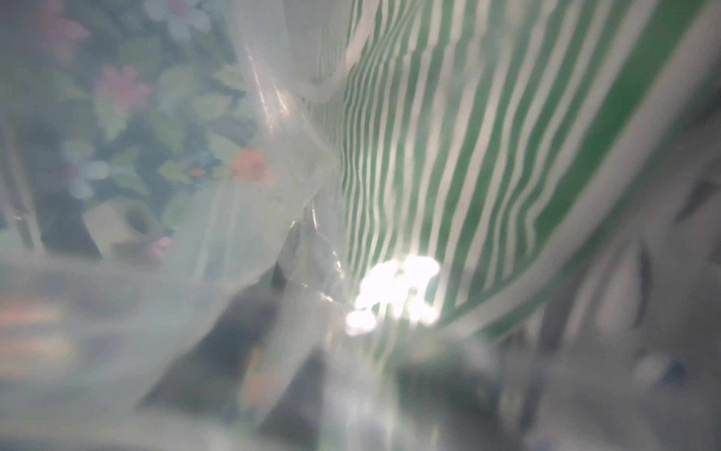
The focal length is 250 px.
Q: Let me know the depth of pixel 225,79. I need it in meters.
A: Pixel 225,79 sits about 0.493 meters away.
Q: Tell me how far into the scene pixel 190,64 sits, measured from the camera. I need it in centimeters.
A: Pixel 190,64 sits about 46.4 centimeters away.
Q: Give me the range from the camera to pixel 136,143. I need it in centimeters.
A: It's 45.6 centimeters away.
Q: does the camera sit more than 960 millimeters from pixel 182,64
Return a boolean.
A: False
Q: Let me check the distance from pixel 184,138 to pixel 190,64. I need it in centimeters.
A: Roughly 12.5 centimeters.
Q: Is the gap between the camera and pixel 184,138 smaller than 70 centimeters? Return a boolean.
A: True
